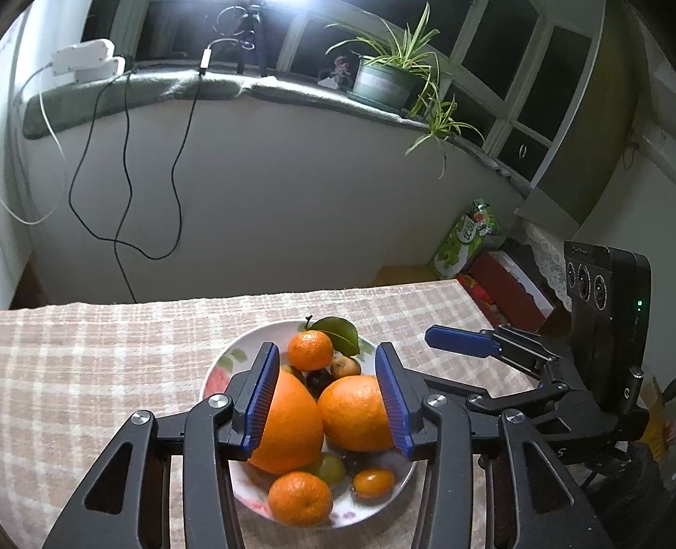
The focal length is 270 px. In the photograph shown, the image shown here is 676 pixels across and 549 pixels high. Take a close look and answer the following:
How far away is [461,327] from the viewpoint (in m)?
0.371

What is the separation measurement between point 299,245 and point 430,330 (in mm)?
482

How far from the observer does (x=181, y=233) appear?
47.9 cm

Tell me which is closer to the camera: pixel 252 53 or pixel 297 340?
pixel 297 340

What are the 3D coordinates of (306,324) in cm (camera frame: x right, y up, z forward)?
(-2.8, -4.5, 24.2)

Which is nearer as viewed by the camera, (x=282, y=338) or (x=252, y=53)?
(x=282, y=338)

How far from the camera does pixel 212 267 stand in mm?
572

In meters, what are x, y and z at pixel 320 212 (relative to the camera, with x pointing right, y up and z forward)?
(-0.039, 0.139, 0.597)

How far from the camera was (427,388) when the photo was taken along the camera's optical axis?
0.278ft

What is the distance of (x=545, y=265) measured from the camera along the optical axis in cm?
93.7

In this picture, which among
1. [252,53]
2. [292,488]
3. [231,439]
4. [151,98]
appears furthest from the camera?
[252,53]

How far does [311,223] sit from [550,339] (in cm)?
52.8

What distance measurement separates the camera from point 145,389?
0.557 ft

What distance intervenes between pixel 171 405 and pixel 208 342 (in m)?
0.073

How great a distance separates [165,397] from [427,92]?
60.4 centimetres

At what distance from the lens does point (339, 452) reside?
0.567ft

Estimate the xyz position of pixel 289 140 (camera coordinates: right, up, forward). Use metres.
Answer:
(-0.086, 0.244, 0.443)

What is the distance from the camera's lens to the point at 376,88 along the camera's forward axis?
0.486 metres

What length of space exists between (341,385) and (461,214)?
0.813 m

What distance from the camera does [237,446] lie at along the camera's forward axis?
6.2 cm

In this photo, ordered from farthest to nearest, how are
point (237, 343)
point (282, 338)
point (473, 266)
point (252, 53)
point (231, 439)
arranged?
point (473, 266)
point (252, 53)
point (282, 338)
point (237, 343)
point (231, 439)

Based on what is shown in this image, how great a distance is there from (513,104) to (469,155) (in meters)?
1.521
